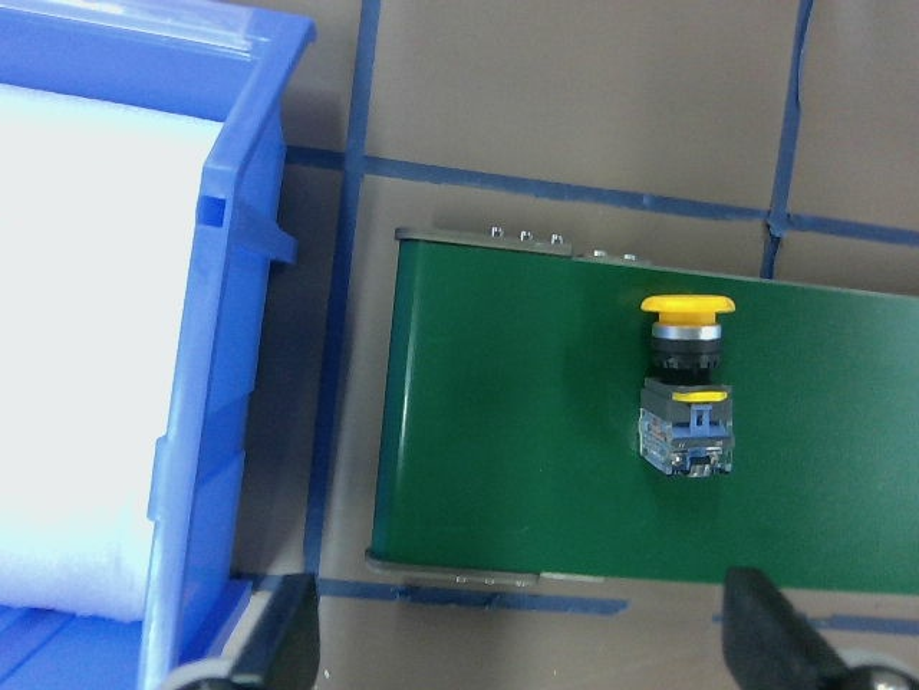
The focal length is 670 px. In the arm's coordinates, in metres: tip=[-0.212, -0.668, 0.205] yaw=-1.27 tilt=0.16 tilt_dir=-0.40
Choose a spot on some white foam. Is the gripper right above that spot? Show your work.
White foam: pixel (101, 178)
Where the gripper would land: (461, 476)
Gap right in the picture ≈ -0.172 m
Gap up in the picture ≈ 0.144 m
Picture right, in the arm's axes = (cos(yaw), sin(yaw)) = (cos(-1.27), sin(-1.27)) = (0.296, -0.955)
Picture up, in the arm's axes = (-sin(yaw), cos(yaw)) = (0.955, 0.296)
Move = gap right · picture right + gap up · picture up = -0.172 · (0.296, -0.955) + 0.144 · (0.955, 0.296) = (0.087, 0.207) m
Goal = tip + move = (-0.212, -0.668) + (0.087, 0.207) = (-0.125, -0.461) m
Distance to move = √(0.087² + 0.207²) = 0.225 m
Lined up (within 0.02 m)? 0.225 ≥ 0.02, so no
